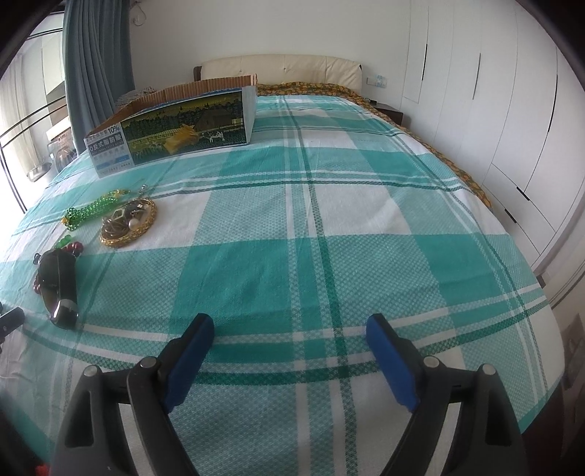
Please report the distance between the lens and the open-topped cardboard box. Give it in metres. Round it.
0.24 m
